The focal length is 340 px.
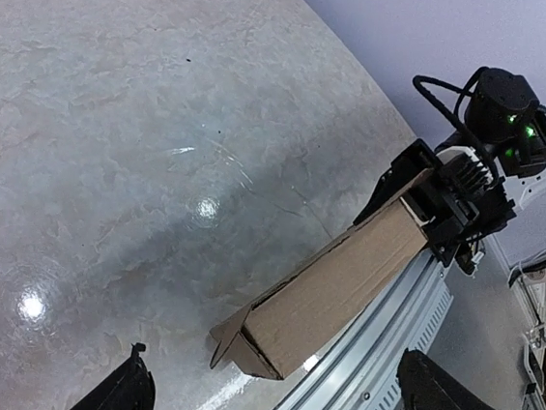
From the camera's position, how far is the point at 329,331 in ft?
0.723

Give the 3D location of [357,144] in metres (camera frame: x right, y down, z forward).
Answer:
(0.144, -0.104, 0.569)

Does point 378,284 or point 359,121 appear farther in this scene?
point 359,121

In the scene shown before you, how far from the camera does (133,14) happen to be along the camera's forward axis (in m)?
0.427

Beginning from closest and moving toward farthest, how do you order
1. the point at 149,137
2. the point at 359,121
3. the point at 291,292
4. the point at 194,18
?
the point at 291,292, the point at 149,137, the point at 194,18, the point at 359,121

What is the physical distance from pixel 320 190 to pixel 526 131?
278 mm

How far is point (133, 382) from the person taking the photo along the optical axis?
8.4 centimetres

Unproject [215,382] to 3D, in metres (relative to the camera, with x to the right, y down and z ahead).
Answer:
(-0.053, 0.163, 0.282)

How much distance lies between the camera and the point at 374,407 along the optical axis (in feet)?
1.155

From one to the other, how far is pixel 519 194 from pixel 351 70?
432 millimetres

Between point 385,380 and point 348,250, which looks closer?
point 348,250

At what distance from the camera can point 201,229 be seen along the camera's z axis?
0.345 m

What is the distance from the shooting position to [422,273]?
1.680 ft

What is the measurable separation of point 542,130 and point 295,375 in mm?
390

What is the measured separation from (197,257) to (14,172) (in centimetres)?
20.3

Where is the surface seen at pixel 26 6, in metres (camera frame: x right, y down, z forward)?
(-0.342, -0.276, 0.330)

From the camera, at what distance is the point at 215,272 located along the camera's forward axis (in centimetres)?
33.3

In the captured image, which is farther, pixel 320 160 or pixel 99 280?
pixel 320 160

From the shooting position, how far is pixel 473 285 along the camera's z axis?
1.938 feet

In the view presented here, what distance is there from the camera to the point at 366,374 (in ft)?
1.209

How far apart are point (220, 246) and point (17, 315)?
0.211 metres

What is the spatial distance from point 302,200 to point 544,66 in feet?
1.996

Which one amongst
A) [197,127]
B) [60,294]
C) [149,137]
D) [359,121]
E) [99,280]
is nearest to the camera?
[60,294]
